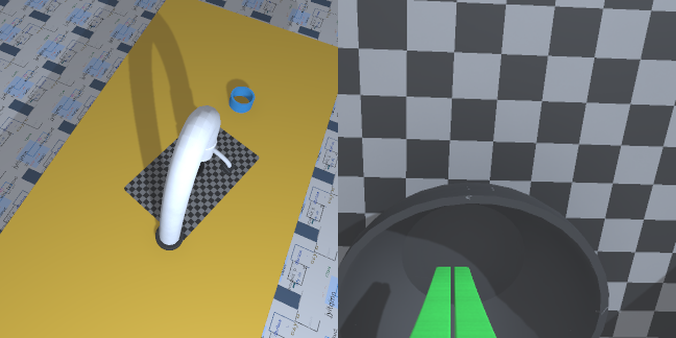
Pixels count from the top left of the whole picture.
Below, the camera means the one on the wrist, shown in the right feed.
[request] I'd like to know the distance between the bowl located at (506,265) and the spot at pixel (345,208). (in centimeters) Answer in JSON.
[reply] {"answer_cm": 7.5}
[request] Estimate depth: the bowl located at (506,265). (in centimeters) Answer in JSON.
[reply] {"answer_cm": 19.4}
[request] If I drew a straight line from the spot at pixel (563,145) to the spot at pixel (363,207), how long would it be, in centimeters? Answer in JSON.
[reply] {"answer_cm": 8.7}
